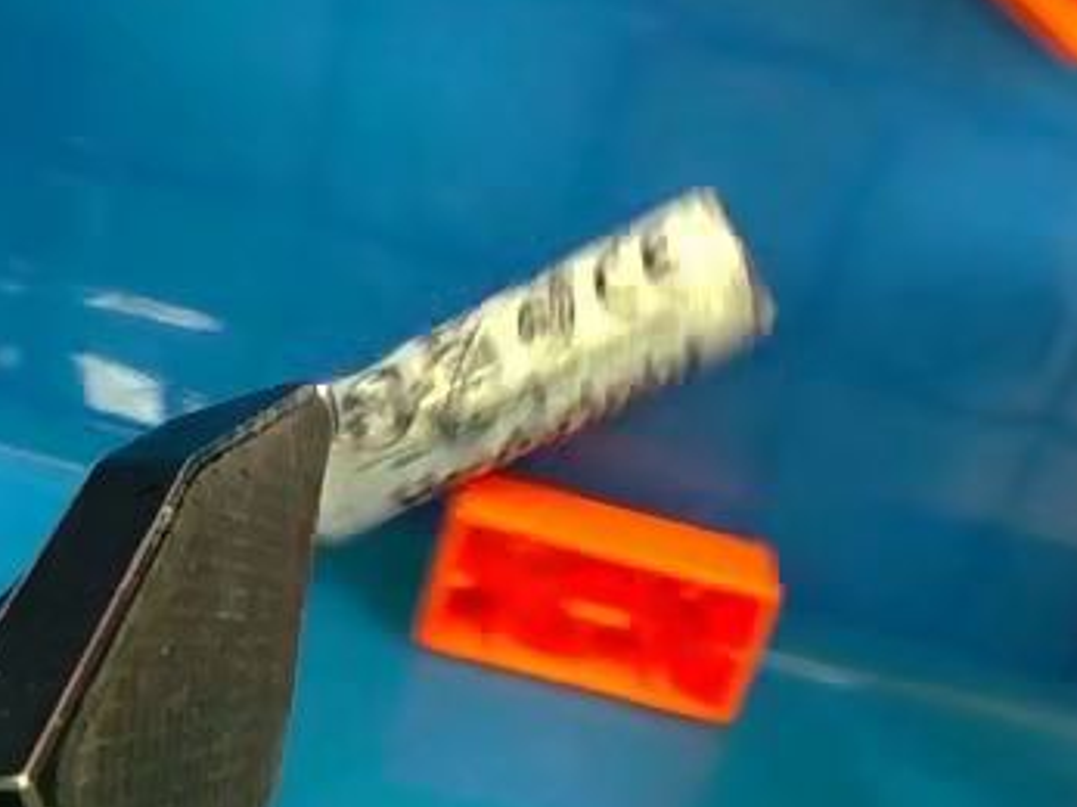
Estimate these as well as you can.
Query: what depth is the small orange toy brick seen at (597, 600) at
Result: 0.124 m.
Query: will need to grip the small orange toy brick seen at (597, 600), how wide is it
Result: 0.019 m.
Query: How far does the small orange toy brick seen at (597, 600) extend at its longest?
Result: 0.034 m.
